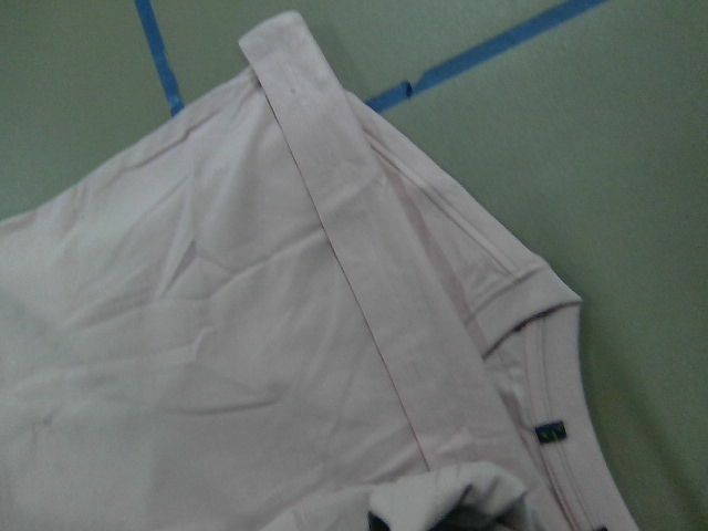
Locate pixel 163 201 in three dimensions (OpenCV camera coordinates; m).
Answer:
(-0.112, -0.036, 0.299)

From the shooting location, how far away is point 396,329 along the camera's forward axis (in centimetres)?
25.0

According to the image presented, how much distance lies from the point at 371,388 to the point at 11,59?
331mm

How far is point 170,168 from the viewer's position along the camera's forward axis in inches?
11.87

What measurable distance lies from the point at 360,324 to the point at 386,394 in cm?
3.6

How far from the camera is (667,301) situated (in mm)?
226

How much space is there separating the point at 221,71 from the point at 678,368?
0.283 metres

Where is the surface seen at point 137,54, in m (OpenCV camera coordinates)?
(-0.136, -0.131, 0.320)

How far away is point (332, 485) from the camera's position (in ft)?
0.816

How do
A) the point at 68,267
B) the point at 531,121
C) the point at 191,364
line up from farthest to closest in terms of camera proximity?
the point at 68,267 → the point at 191,364 → the point at 531,121

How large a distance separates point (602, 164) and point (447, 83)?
86mm

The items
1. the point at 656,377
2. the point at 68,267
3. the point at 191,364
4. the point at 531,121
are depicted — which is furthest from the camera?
the point at 68,267

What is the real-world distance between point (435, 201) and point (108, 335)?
0.200 metres

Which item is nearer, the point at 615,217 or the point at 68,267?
the point at 615,217

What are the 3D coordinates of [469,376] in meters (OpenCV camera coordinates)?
(0.054, 0.053, 0.240)

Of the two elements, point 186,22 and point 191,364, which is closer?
point 191,364

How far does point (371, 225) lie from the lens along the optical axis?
26.2 cm

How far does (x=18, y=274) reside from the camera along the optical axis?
318mm

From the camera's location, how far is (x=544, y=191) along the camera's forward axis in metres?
0.246

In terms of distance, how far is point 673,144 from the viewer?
0.234 m

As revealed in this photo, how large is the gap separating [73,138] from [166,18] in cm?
9.6

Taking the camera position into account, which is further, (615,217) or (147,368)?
(147,368)

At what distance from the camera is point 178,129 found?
0.304 m
